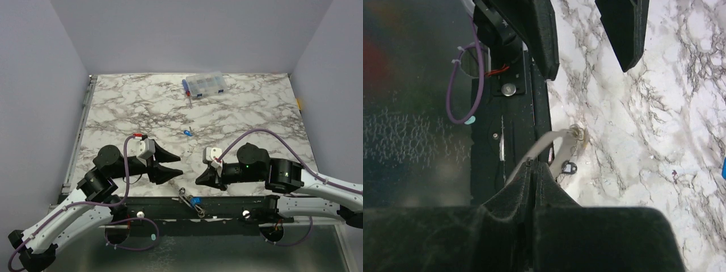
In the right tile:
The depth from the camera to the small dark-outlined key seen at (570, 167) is 403 mm.
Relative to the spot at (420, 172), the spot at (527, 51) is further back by 79 mm.
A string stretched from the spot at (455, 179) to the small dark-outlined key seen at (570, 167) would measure 211 mm.
